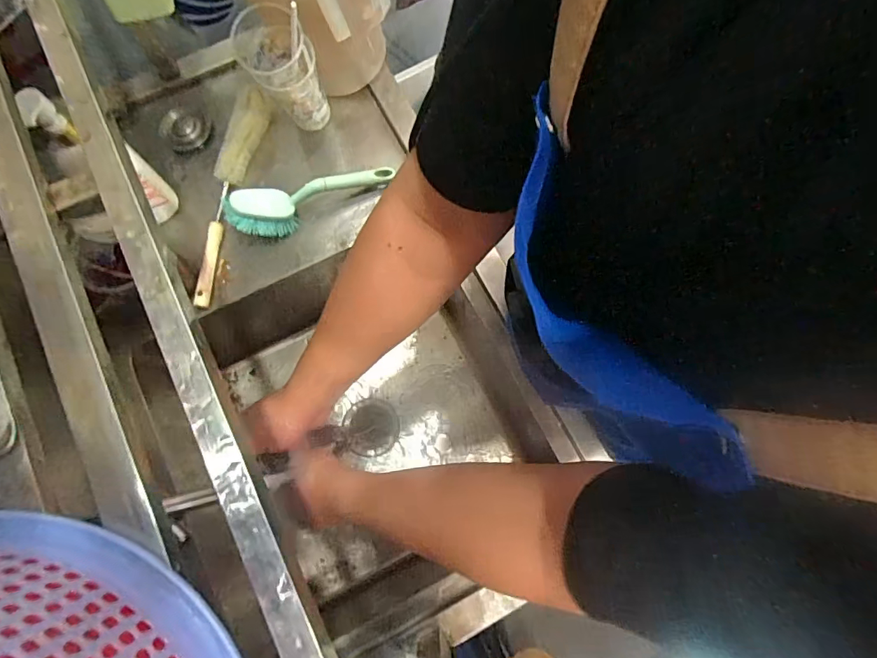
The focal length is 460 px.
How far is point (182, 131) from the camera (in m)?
0.770
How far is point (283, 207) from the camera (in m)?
0.684
